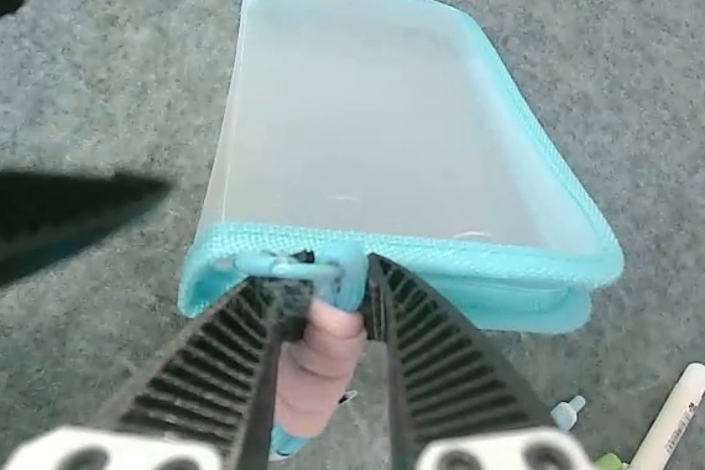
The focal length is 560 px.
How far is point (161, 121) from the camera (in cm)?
29.8
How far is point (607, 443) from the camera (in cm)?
26.6
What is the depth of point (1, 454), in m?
0.243
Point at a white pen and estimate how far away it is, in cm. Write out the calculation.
Location: (672, 414)
Endpoints: (657, 416), (684, 432)
Size in pixels = √((684 − 657)² + (432 − 416)²) = 31 px
Real size ≈ 1.5 cm
Distance from the camera = focal length × real size ÷ size in pixels = 560 × 1.5 ÷ 31 = 27.1 cm
